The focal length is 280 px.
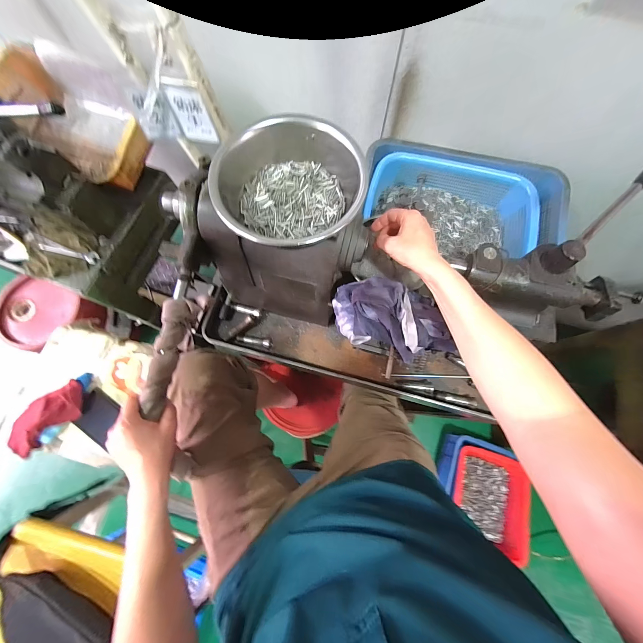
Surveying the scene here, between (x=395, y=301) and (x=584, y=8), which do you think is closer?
(x=395, y=301)

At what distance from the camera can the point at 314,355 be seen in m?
0.610

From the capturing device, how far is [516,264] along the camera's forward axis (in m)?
0.386

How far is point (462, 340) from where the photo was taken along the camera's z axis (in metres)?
0.327

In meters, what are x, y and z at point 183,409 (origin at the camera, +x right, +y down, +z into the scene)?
(-0.226, 0.145, 0.453)

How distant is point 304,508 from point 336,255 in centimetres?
34.7

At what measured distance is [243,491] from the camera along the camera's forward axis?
0.405 meters

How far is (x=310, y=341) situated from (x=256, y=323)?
131 mm

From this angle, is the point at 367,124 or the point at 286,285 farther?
the point at 367,124

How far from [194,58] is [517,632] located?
2.195 ft

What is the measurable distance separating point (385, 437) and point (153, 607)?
13.97 inches

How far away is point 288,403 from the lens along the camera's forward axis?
2.613 ft

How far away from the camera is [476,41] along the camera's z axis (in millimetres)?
509

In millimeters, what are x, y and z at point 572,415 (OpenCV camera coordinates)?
(221, 83, 243)

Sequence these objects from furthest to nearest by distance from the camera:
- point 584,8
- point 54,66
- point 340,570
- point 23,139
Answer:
point 54,66 → point 23,139 → point 584,8 → point 340,570

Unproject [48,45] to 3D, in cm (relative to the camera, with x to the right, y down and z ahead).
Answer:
(-63.8, -64.3, 64.4)

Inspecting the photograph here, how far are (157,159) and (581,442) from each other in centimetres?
96.4

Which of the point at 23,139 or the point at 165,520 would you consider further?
the point at 23,139

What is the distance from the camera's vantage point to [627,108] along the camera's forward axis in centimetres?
50.4

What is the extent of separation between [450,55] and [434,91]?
6.1 cm

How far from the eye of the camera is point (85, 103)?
2.456 ft

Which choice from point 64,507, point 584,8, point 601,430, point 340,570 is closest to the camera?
point 601,430

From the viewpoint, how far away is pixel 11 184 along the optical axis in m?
0.563
